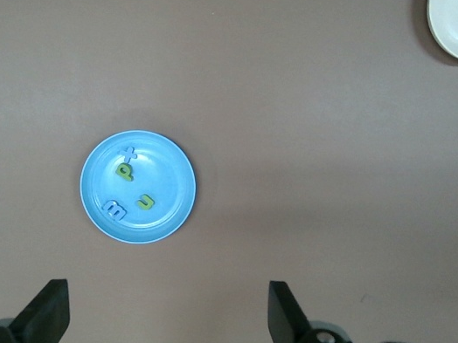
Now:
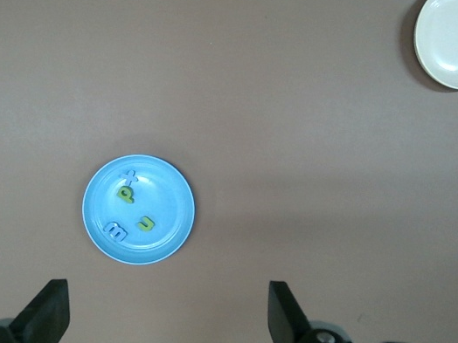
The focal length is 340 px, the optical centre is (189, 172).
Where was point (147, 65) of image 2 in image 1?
[146, 36]
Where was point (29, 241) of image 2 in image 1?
[26, 220]
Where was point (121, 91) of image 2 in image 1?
[119, 64]
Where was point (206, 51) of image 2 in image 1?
[208, 22]
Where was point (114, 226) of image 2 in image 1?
[112, 204]
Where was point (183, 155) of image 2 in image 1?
[183, 132]
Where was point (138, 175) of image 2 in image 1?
[137, 152]
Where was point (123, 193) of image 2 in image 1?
[122, 170]
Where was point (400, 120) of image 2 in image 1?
[410, 95]
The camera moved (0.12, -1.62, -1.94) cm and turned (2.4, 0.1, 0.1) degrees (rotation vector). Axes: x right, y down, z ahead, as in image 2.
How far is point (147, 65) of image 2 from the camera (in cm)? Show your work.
In image 1: (146, 36)
Lens distortion: small
Corrected for the turn = (146, 36) rotated by (-2.4, -0.1, -0.1) degrees = (146, 52)
Parallax in y = 52 - 65 = -13 px
Pixels from centre = 52 - 172 = -120 px
Depth = (focal length * move down - pixels from centre * move ahead) / parallax = (340 * (-1.62) - (-120) * (-1.94)) / (-13) = (-550.8 - 232.8) / (-13) = -783.6 / (-13) = 60.3 cm
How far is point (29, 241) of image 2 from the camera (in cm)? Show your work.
In image 1: (26, 220)
Lens distortion: small
Corrected for the turn = (26, 220) rotated by (-2.4, -0.1, -0.1) degrees = (24, 235)
Parallax in y = 235 - 241 = -6 px, too small to triangulate
Depth ≈ 62.5 cm
